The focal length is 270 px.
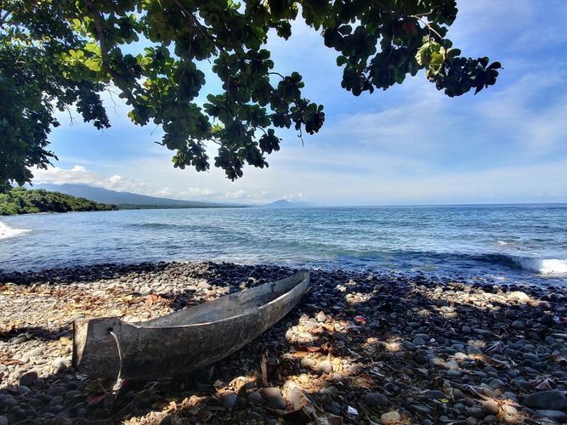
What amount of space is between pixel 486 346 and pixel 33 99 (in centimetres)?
1290

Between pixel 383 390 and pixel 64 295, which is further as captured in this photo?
pixel 64 295

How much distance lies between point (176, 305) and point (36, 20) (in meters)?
10.8

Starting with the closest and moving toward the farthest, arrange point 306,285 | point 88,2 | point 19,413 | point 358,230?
1. point 19,413
2. point 88,2
3. point 306,285
4. point 358,230

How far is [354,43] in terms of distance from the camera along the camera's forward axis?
3.49 metres

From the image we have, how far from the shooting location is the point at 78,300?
6939 millimetres

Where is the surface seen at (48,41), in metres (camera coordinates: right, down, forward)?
(-8.98, -6.54, 10.36)

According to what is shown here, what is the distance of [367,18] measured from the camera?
10.6 feet

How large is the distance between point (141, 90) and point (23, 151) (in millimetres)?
4656

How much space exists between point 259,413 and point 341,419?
849 mm

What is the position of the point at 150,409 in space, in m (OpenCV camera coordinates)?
(-1.41, 2.10, 2.88)

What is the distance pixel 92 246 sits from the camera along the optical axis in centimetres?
1838

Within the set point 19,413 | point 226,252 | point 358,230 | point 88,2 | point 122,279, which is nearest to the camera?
point 19,413

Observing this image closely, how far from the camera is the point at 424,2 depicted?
315cm

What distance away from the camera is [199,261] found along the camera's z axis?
1408 centimetres

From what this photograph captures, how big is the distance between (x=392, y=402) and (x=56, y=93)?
14.2 metres

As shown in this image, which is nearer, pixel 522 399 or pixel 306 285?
pixel 522 399

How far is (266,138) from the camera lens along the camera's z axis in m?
4.57

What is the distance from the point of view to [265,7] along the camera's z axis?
3120mm

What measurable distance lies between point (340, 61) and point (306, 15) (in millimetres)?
1055

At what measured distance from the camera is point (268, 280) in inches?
377

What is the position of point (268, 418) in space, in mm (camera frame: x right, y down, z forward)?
(-159, 2125, 2779)

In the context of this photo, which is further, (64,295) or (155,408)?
(64,295)
